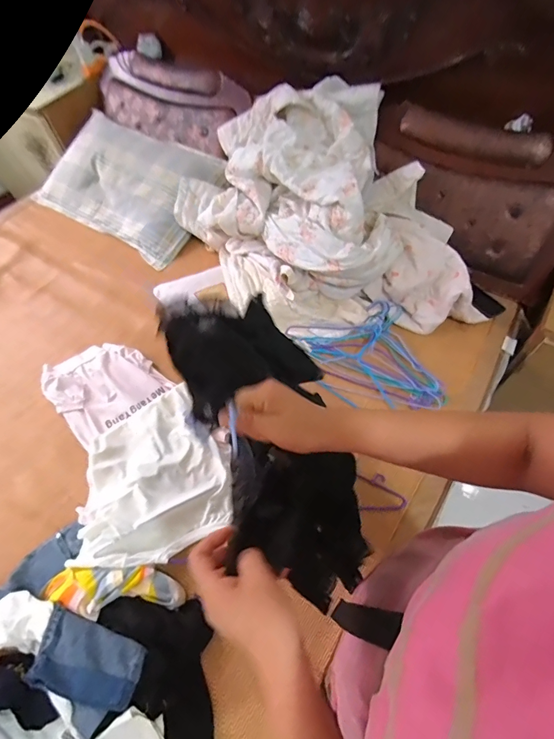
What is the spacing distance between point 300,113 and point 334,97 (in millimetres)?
106

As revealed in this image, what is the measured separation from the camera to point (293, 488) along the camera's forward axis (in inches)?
23.27

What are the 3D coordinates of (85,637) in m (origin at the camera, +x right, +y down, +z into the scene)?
(-0.341, 0.477, 0.682)

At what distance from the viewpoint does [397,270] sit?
3.346 feet

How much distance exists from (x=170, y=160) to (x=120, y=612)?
54.03 inches

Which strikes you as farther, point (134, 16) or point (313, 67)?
point (134, 16)

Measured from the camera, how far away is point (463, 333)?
104.0 cm

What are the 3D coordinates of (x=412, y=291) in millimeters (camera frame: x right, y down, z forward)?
(364, -209, 1027)

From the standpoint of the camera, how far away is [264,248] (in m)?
1.140

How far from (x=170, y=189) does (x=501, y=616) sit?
1.424 m

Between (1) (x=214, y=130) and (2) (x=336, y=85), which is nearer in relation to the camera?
(2) (x=336, y=85)

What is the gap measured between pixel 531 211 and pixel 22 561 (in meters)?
1.488

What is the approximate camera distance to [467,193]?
1.044 meters

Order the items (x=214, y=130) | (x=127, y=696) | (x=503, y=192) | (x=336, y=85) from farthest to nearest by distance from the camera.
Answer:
(x=214, y=130), (x=336, y=85), (x=503, y=192), (x=127, y=696)

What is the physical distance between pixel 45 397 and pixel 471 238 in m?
1.266

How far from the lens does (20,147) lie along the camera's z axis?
1597 mm

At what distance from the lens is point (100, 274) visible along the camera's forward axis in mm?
1261

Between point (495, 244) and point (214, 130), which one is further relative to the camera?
point (214, 130)

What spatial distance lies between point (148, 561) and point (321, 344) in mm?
670

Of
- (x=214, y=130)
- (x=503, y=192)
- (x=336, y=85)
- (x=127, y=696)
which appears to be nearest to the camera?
(x=127, y=696)

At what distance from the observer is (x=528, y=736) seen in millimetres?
176

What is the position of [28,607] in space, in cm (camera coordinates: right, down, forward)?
(-46.0, 44.1, 70.9)

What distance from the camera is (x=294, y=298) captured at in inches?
42.61
